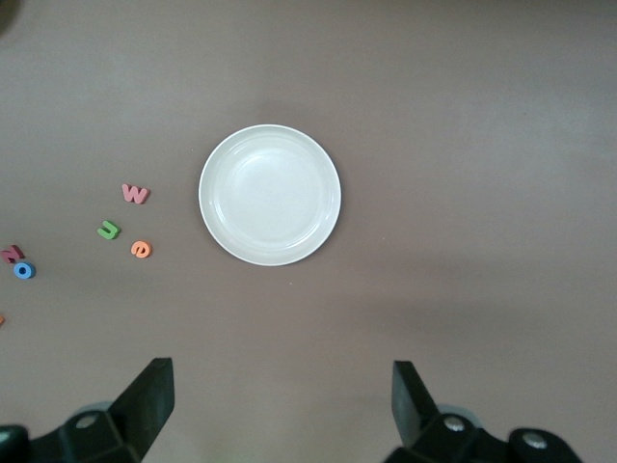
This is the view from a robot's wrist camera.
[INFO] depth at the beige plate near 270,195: 54.2 cm
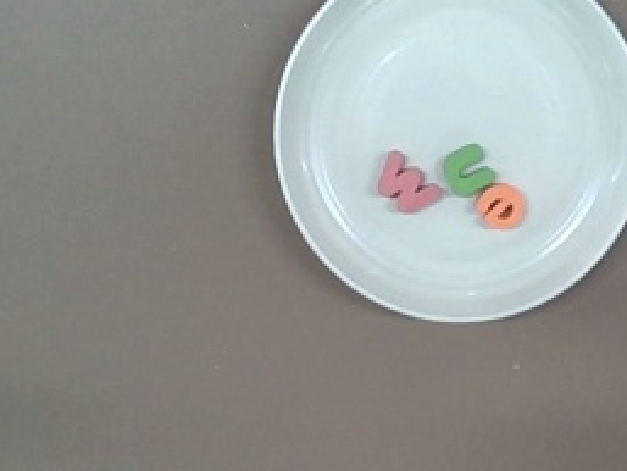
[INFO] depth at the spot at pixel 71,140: 55.0 cm
